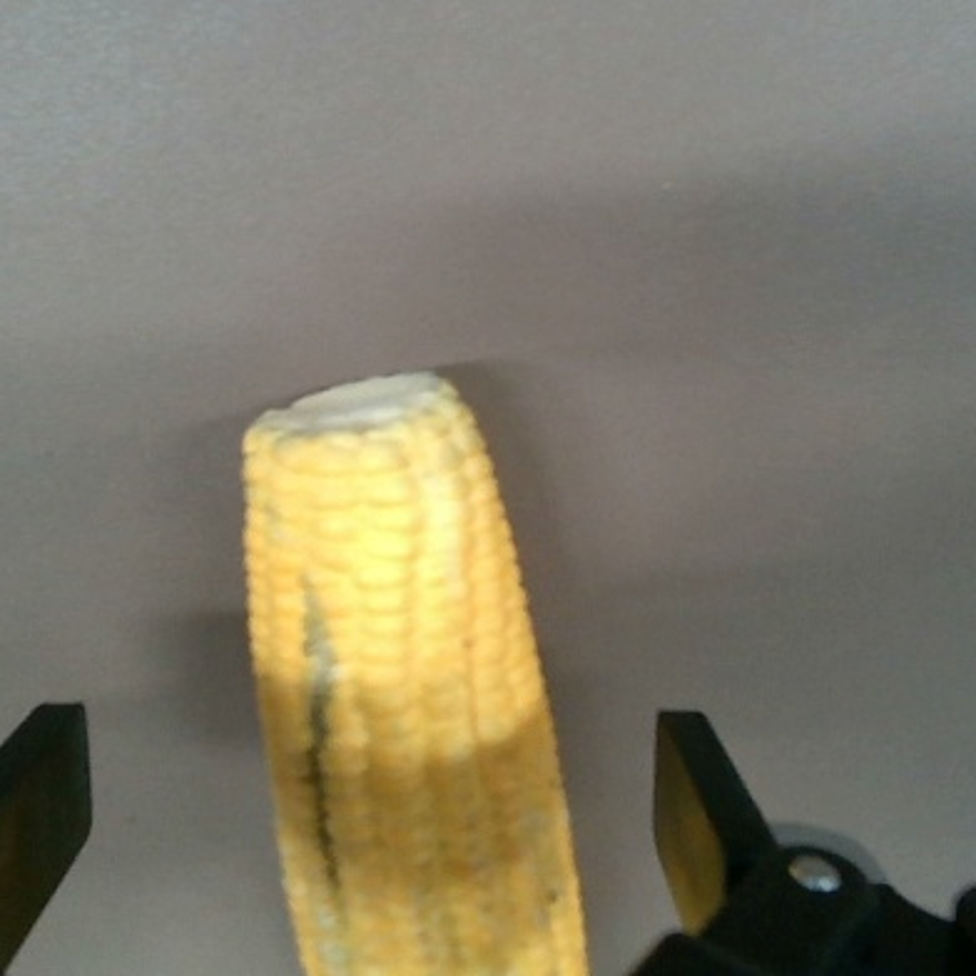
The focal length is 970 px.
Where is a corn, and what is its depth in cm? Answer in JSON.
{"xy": [419, 795], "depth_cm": 13.8}
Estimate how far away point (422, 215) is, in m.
0.16
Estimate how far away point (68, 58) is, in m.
0.16
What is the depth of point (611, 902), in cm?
19.5
